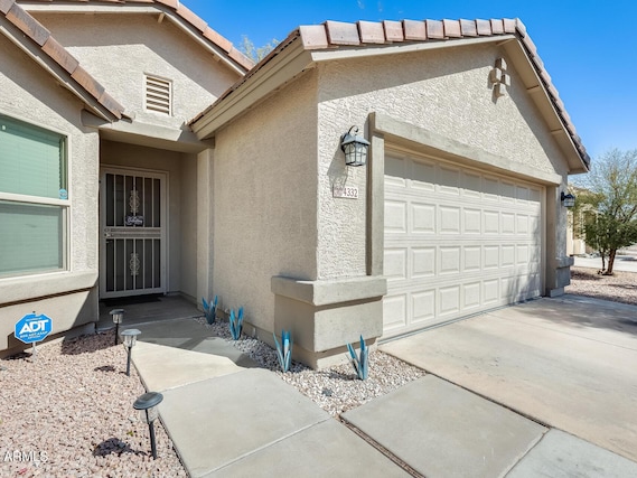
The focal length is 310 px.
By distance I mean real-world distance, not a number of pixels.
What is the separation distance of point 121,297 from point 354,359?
21.3 feet

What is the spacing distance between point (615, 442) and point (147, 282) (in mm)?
8691

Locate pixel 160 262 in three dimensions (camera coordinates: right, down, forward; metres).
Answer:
(-4.03, 0.60, 8.10)

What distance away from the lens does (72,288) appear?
184 inches

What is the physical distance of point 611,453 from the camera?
2320 mm

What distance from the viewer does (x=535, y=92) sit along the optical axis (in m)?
7.02

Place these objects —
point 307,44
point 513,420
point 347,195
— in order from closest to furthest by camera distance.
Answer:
point 513,420
point 307,44
point 347,195

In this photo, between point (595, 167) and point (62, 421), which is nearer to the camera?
point (62, 421)

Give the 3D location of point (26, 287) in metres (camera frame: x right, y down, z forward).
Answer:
(-3.72, 0.61, 4.08)

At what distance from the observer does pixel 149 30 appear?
6.57 meters

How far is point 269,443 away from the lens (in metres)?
2.50

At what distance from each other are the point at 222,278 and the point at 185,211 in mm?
2754

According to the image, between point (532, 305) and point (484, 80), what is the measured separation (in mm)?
5129

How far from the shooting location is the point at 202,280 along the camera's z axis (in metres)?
6.75

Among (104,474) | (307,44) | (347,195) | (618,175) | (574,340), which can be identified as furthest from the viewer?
(618,175)

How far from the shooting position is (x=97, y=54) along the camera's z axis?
6.03 metres

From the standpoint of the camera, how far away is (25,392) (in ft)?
10.9

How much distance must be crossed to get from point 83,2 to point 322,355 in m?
7.41

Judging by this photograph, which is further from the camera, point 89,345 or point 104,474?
point 89,345

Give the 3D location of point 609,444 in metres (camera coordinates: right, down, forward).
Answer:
(2.33, 1.65, 2.43)

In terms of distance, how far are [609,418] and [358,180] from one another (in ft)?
11.4

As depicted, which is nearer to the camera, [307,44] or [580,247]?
[307,44]

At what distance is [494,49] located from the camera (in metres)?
6.13
